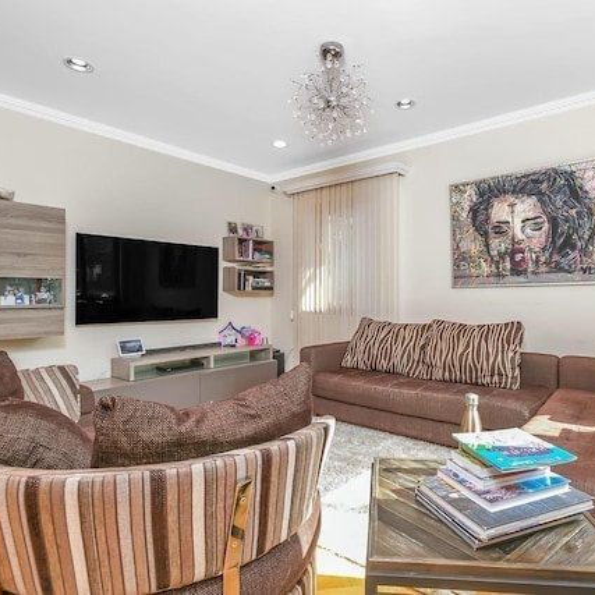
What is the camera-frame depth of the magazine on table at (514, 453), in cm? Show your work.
Opposite edges: (452, 434), (577, 458)
Real size parallel to the image plane: about 34.7 cm
Size in the image = sqrt((577 - 452)^2 + (458 - 434)^2) = 127 px
Focal length: about 420 px
Depth = focal length * real size / size in the image = 420 * 34.7 / 127 = 114.8 cm
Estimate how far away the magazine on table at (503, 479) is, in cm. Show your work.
Opposite edges: (447, 457), (545, 475)
Real size parallel to the image plane: about 26.8 cm
Size in the image = sqrt((545 - 447)^2 + (475 - 457)^2) = 100 px
Depth = focal length * real size / size in the image = 420 * 26.8 / 100 = 112.6 cm
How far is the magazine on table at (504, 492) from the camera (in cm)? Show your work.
Opposite edges: (439, 477), (570, 486)
Real size parallel to the image plane: about 34.8 cm
Size in the image = sqrt((570 - 439)^2 + (486 - 477)^2) = 131 px
Depth = focal length * real size / size in the image = 420 * 34.8 / 131 = 111.6 cm
